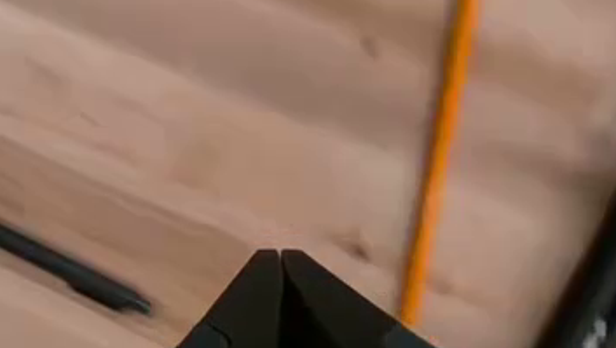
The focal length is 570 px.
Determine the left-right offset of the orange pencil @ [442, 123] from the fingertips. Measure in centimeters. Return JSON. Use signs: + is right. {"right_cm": 8.2}
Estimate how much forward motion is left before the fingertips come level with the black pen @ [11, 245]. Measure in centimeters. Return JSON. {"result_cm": 15.0}
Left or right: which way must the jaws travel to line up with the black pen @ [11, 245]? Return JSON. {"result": "left"}
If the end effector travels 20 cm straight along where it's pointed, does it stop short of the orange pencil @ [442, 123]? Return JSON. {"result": false}
